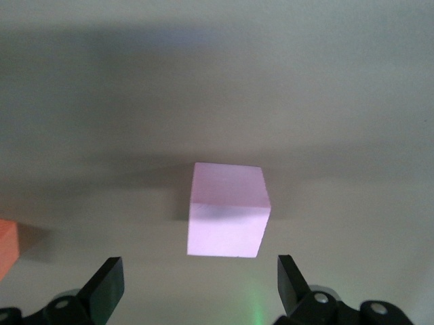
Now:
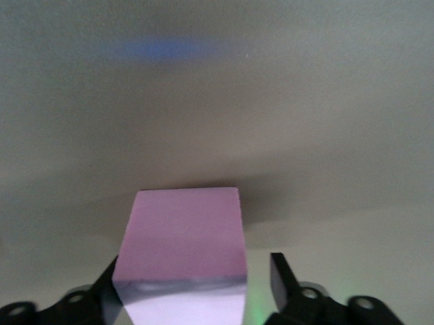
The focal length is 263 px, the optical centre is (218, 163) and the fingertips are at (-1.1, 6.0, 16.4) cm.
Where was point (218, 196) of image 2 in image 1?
[249, 171]
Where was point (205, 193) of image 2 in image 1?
[240, 169]
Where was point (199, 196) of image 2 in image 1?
[237, 169]
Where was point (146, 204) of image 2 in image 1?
[201, 170]
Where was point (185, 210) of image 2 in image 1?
[229, 175]
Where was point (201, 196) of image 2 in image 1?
[238, 170]
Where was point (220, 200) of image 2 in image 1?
[251, 174]
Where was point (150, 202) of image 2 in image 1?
[204, 170]
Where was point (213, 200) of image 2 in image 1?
[246, 173]
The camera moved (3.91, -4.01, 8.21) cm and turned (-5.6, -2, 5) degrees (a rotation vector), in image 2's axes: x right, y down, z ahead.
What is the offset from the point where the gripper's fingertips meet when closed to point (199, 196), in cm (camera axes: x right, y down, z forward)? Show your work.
Match in image 1: (237, 169)
Lens distortion: small
Without the rotation = (237, 169) rotated by (5.6, 2, -5) degrees = (246, 141)
Disparity in y = 141 − 196 = -55 px
Pixels from centre = 141 − 163 = -22 px
Depth = (focal length × move down − pixels from centre × move ahead) / disparity = (263 × (-4.01) − (-22) × 8.21) / (-55) = (-1054.63 − (-180.62)) / (-55) = -874.01 / (-55) = 15.9 cm
Right of the camera = (x − centre x) × depth / focal length = (199 − 218) × 15.9 / 263 = -1.1 cm
Down from the camera = (y − centre y) × depth / focal length = (196 − 163) × 15.9 / 263 = 2.0 cm
Offset = (right, down, depth) − fingertips = (-1.1, 2.0, 15.9) − (-1.1, 6.0, 16.4) = (0.0, -4.0, -0.5) cm
Would the fingertips close on that exact spot? no
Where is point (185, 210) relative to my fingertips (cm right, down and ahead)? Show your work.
Match in image 1: (229, 175)
Lens distortion: small
Without the rotation = (229, 175) rotated by (5.6, 2, -5) degrees = (238, 148)
Disparity in y = 148 − 210 = -62 px
Pixels from centre = 148 − 163 = -15 px
Depth = (focal length × move down − pixels from centre × move ahead) / disparity = (263 × (-4.01) − (-15) × 8.21) / (-62) = (-1054.63 − (-123.15)) / (-62) = -931.48 / (-62) = 15.0 cm
Right of the camera = (x − centre x) × depth / focal length = (185 − 218) × 15.0 / 263 = -1.9 cm
Down from the camera = (y − centre y) × depth / focal length = (210 − 163) × 15.0 / 263 = 2.7 cm
Offset = (right, down, depth) − fingertips = (-1.9, 2.7, 15.0) − (-1.1, 6.0, 16.4) = (-0.8, -3.3, -1.4) cm
Would the fingertips close on that exact spot? no
